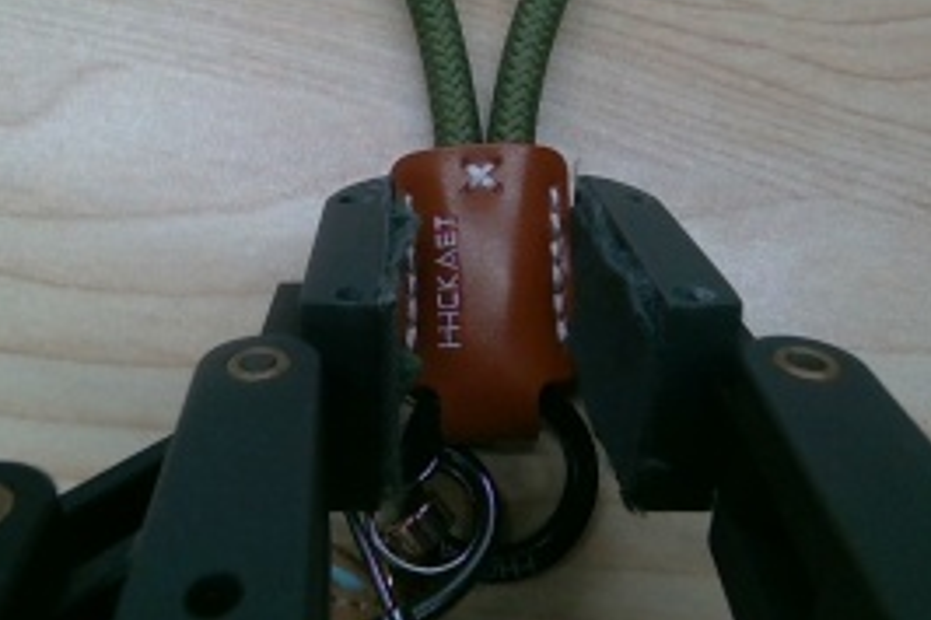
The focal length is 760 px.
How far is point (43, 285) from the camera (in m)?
0.11
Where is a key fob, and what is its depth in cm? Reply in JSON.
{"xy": [481, 292], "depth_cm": 8.6}
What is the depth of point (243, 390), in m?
0.07
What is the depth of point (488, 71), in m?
0.12
